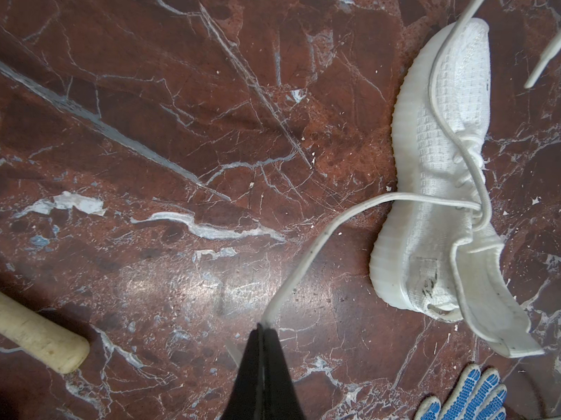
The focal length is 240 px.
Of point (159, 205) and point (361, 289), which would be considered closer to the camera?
point (159, 205)

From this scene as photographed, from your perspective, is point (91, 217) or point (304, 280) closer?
point (91, 217)

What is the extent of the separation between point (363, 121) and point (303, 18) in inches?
3.70

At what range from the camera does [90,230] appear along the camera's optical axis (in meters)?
0.17

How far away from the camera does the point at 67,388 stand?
0.587 feet

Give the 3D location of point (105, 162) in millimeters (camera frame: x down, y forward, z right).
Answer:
(-32, 162, -127)

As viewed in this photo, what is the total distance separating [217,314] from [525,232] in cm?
38.4

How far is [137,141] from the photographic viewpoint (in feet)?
0.55

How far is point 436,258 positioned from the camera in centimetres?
19.2

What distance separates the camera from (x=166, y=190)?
178 millimetres

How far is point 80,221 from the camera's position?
0.16 m

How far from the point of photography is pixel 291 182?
0.687 ft

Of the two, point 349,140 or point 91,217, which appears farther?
point 349,140

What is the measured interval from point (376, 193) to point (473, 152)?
7.8 cm

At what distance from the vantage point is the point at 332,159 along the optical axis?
0.22 metres

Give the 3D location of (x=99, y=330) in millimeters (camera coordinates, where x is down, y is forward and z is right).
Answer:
(91, 180, -145)

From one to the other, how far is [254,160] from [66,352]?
0.623ft
